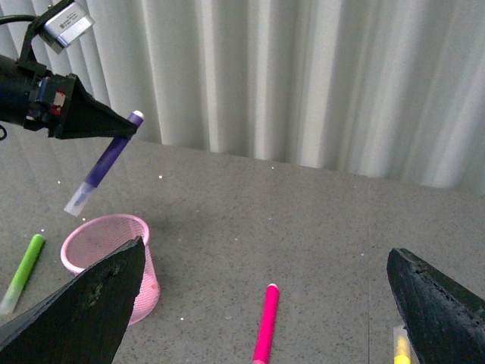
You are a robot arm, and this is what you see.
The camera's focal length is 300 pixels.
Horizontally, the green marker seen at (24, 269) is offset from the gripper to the left.
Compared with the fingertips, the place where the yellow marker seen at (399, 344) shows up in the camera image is lower.
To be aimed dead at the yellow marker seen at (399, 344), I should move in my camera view down.
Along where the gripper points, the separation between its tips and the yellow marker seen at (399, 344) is 11.7cm.
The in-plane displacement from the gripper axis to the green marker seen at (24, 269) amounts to 30.7cm to the left and 23.5cm down.
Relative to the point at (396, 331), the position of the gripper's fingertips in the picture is higher.
